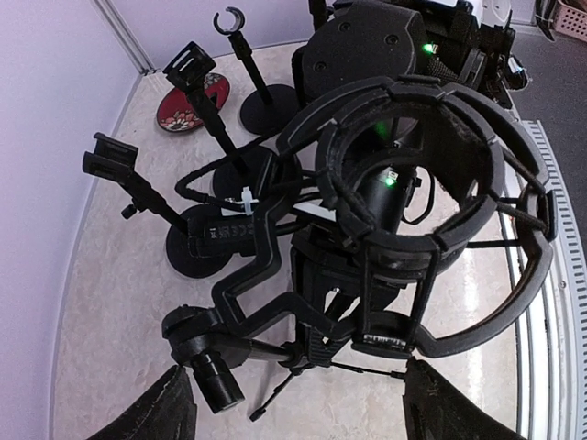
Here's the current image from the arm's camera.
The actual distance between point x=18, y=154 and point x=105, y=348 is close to 360 mm.
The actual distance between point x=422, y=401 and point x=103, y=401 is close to 504 mm.
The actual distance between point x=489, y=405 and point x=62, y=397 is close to 639 mm.
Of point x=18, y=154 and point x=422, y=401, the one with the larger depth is point x=18, y=154.
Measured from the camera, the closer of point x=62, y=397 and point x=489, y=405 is point x=489, y=405.
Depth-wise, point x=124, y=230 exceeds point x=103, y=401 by 122 mm.
